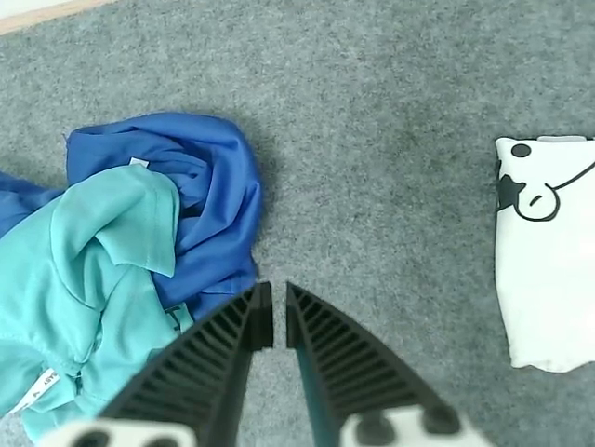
Input: What's the range from the camera to the spot at pixel [379, 268]? A rough figure will do.
Output: 12in
Input: Need depth of the white shirt at [548, 270] from the camera. A rough figure will do.
Output: 11in
Input: How far does the teal shirt at [84, 280] lie from the point of view of this shot? A rough figure will do.
Output: 9in
